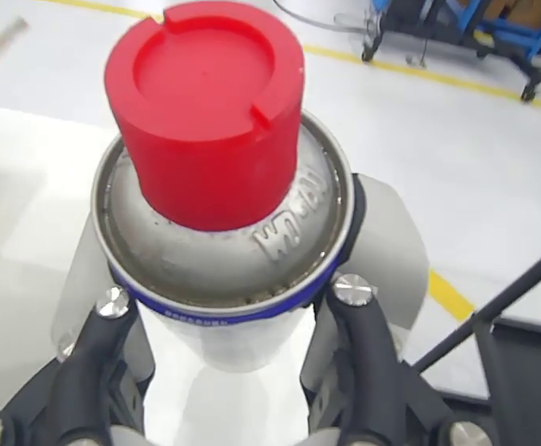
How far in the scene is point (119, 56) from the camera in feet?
0.224

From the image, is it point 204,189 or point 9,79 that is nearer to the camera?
point 204,189

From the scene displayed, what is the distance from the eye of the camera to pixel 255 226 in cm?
8.5

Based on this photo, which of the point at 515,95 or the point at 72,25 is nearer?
the point at 72,25

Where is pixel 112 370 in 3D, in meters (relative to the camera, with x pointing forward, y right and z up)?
(0.079, -0.034, -0.032)

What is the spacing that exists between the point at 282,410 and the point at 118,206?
283 millimetres

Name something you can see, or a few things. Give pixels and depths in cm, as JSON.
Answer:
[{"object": "can", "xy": [221, 271], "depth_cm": 8.5}]

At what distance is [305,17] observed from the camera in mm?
2413

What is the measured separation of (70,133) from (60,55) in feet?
5.062

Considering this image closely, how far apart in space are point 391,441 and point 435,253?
137.0 centimetres

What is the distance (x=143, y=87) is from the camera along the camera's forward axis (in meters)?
0.067

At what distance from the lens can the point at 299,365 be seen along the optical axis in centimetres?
34.6

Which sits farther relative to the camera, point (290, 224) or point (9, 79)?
point (9, 79)

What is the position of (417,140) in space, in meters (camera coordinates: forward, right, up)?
(1.744, 0.646, 0.373)

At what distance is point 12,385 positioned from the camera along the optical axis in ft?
0.943

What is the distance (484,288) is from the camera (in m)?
1.273

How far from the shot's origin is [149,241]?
87mm

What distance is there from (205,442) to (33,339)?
0.557 ft
